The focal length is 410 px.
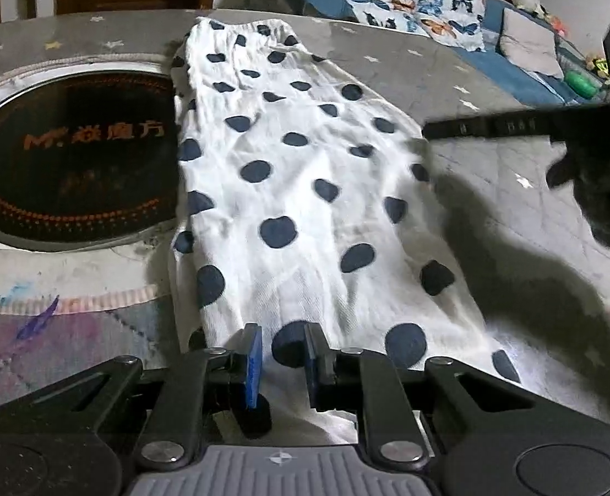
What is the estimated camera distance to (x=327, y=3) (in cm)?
133.5

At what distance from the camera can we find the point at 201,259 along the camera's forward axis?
188 mm

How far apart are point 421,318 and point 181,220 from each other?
137 mm

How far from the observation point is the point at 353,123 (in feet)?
1.065

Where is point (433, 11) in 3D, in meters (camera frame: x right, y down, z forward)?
(0.770, -1.367, 2.026)

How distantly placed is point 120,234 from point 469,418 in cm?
20.3

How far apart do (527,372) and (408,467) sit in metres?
0.197

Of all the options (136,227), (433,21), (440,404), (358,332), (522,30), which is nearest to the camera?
(440,404)

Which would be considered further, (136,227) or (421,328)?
(136,227)

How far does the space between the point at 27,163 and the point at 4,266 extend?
9.7 centimetres

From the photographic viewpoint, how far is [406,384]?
93mm

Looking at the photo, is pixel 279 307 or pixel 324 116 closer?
pixel 279 307

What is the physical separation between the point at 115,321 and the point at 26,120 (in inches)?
8.53

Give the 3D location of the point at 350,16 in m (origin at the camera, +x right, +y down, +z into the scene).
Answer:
(0.183, -0.877, 1.380)

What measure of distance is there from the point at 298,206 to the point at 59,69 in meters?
0.308

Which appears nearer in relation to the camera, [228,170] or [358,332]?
[358,332]

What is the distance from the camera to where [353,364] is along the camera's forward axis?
0.341ft

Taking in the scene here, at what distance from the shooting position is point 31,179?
0.227 meters

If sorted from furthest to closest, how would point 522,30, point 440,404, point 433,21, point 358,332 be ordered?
point 522,30, point 433,21, point 358,332, point 440,404

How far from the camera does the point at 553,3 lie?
2569mm

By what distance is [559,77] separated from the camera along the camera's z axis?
2.378 m

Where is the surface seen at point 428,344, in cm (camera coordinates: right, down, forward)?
(5.6, 4.3, 17.7)

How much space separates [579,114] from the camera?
20.4cm
